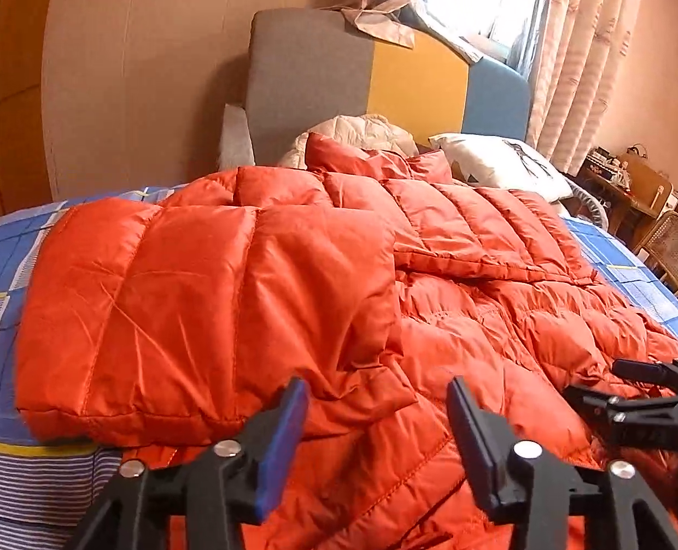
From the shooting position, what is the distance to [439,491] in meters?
0.112

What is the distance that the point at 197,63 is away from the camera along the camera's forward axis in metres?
0.979

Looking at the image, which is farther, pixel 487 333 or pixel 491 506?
pixel 487 333

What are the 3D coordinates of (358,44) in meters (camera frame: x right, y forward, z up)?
(0.040, 0.875, 0.728)

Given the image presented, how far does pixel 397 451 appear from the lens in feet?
0.408

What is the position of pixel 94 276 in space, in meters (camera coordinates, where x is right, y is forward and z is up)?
(-0.151, 0.166, 0.003)

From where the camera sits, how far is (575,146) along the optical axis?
1336 mm

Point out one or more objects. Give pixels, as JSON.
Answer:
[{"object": "sleeve", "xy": [200, 314]}]

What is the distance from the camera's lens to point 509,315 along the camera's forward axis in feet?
0.763

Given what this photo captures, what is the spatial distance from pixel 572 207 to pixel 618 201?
764 mm

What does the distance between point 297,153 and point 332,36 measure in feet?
1.587

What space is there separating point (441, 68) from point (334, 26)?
39.8 centimetres

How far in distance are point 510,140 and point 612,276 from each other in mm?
746

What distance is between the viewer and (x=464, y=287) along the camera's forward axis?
25.4 cm

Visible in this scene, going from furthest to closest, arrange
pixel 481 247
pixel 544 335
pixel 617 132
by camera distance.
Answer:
pixel 617 132
pixel 481 247
pixel 544 335

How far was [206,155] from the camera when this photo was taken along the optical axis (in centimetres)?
119.5

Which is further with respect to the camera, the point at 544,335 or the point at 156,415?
the point at 544,335

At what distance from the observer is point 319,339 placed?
149 mm
